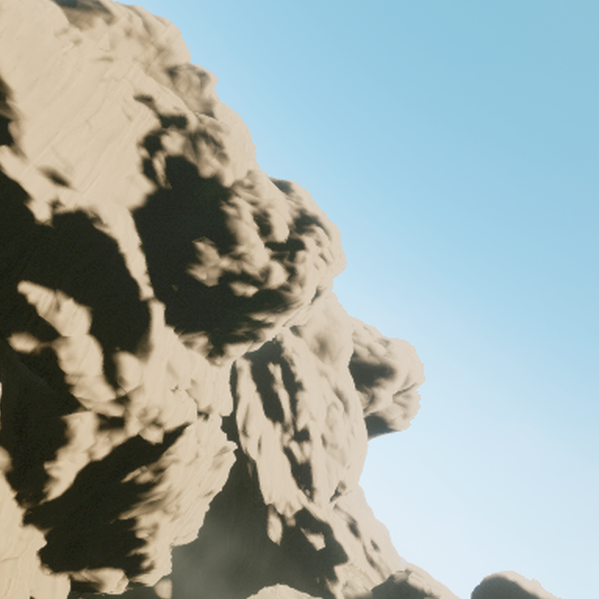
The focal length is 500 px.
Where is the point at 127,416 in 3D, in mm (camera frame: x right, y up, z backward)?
(-11559, -7741, -32094)

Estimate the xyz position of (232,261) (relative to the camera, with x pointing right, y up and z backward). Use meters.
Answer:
(-5.46, 2.99, -38.44)

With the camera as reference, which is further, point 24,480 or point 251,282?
point 251,282

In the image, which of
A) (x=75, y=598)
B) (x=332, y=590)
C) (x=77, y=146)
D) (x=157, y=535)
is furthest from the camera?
(x=332, y=590)

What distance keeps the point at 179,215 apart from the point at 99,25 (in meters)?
16.9

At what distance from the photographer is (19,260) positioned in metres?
30.0

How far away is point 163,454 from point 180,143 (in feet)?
80.8

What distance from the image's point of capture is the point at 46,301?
30.4 m

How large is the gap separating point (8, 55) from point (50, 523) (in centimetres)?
2926

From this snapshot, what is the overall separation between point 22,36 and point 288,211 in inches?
976

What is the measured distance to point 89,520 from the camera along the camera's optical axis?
1309 inches

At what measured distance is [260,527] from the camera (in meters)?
54.7

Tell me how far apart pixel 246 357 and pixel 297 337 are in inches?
438

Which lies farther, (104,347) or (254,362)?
(254,362)

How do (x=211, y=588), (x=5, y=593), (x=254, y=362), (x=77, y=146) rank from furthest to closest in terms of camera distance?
(x=254, y=362), (x=211, y=588), (x=77, y=146), (x=5, y=593)

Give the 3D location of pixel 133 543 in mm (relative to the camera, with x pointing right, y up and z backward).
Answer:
(-12426, -17949, -36113)

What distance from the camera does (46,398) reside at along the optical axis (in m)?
31.6

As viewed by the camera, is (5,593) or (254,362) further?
(254,362)

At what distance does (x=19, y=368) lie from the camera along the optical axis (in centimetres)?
3259

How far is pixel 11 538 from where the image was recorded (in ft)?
87.4

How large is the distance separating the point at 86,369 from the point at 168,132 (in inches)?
821

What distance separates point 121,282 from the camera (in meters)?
33.9

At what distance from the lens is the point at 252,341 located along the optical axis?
42.1 meters
